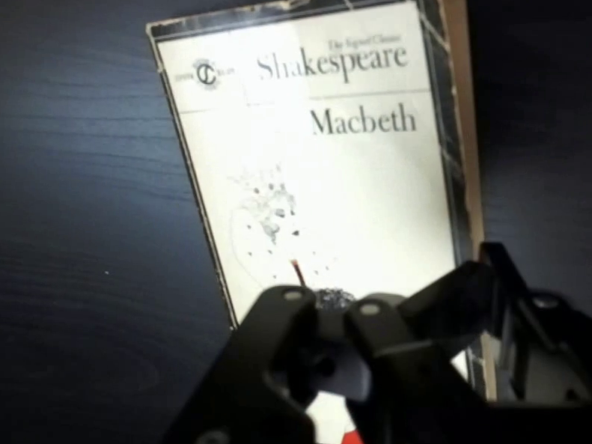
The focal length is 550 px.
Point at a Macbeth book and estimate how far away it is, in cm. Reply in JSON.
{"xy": [319, 80], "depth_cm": 19.3}
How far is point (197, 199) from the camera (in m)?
0.225
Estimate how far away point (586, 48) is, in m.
0.188
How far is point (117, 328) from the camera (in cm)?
25.6
